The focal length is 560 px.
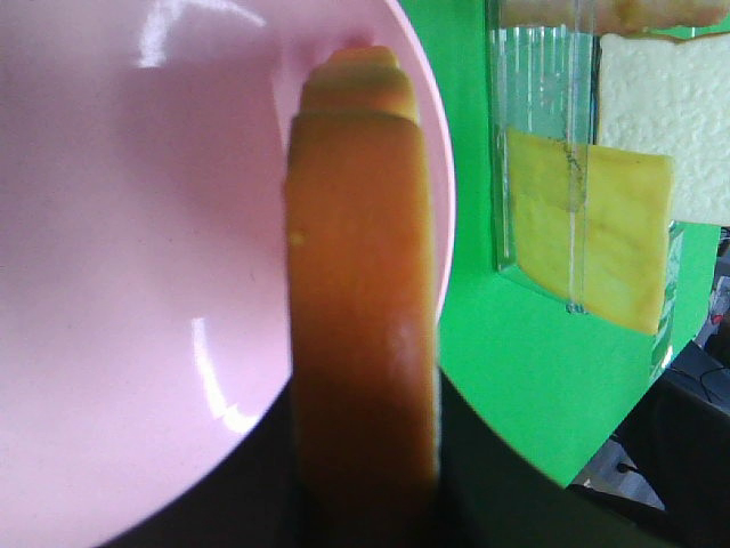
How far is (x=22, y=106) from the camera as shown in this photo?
5.27 inches

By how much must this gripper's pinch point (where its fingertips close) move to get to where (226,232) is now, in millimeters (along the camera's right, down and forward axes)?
(-43, -37, 57)

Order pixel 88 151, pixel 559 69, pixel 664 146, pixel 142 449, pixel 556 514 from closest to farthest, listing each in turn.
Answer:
pixel 556 514
pixel 88 151
pixel 142 449
pixel 559 69
pixel 664 146

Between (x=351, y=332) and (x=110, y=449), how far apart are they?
0.133m

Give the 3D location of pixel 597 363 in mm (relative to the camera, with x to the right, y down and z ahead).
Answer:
(178, 87, 431)

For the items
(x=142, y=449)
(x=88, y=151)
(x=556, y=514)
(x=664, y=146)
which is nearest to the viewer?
(x=556, y=514)

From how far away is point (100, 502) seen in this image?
16.6 centimetres

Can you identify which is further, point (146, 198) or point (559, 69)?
point (559, 69)

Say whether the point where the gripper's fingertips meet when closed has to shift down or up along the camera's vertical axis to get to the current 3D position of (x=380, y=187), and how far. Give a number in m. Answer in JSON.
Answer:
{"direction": "up", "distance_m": 0.039}

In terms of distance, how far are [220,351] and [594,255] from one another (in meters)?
0.164

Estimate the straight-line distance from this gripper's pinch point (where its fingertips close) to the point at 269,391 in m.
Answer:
0.089

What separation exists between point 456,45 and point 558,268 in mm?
112

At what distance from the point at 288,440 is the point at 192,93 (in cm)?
11.2

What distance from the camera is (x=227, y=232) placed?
17.8 centimetres

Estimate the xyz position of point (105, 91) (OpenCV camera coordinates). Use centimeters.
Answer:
(-6.6, -4.0, 14.6)

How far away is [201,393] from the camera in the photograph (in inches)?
7.21

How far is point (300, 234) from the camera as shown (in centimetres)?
6.5

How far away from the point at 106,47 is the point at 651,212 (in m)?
0.197

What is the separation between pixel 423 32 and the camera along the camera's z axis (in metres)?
0.224

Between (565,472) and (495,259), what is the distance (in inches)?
9.10

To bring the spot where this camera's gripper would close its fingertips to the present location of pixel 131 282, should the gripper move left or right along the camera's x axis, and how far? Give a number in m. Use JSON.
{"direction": "left", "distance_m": 0.066}

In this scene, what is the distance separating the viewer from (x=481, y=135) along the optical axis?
266 mm

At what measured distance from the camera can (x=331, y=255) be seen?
0.065 m

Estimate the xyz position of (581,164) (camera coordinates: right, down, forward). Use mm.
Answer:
(91, -35, 236)

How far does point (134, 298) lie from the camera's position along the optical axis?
0.535ft

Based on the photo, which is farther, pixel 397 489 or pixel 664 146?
pixel 664 146

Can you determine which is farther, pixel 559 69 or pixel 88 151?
pixel 559 69
